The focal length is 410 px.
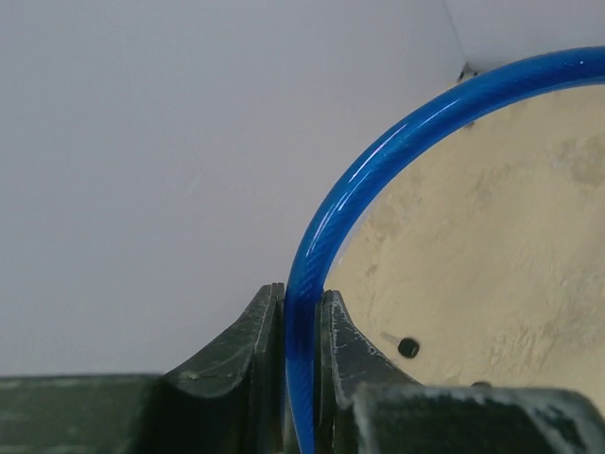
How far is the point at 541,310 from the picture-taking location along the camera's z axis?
0.463 m

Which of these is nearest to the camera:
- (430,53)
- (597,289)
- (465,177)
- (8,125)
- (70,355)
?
(8,125)

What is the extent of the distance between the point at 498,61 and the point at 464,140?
19.9 cm

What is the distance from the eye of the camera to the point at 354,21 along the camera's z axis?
0.602 metres

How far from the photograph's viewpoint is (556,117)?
0.588 m

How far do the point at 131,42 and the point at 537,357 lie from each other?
561 mm

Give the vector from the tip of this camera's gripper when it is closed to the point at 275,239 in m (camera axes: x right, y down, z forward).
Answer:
(-0.041, -0.006, 0.467)

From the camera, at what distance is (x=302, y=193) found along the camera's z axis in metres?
0.625

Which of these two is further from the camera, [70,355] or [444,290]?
[444,290]

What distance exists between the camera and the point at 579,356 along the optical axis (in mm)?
418

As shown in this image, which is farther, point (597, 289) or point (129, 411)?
point (597, 289)

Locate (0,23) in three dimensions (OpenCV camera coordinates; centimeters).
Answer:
(-26.9, -18.2, 37.7)

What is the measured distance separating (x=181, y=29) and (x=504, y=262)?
1.593ft

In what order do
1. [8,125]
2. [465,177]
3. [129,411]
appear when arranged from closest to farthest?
1. [129,411]
2. [8,125]
3. [465,177]

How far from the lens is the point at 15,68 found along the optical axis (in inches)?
15.40

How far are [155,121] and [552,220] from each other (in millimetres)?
507

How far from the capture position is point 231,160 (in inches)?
21.29

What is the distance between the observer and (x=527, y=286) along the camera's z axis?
48.8 cm

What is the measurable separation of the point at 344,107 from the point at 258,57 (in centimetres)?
16.3

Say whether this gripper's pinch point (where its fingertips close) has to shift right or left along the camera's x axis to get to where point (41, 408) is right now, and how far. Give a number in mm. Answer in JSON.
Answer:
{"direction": "left", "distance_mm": 22}

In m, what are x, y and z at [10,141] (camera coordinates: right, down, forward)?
(-0.279, -0.082, 0.403)

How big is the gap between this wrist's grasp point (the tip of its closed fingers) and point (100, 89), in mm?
394

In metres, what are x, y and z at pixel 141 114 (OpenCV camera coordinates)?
(-0.179, -0.125, 0.464)

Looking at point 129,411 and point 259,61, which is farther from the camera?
point 259,61

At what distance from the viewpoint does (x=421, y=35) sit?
2.276ft

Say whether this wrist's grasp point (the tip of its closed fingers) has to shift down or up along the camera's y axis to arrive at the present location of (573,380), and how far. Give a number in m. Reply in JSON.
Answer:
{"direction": "down", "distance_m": 0.137}

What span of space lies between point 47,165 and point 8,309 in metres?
0.156
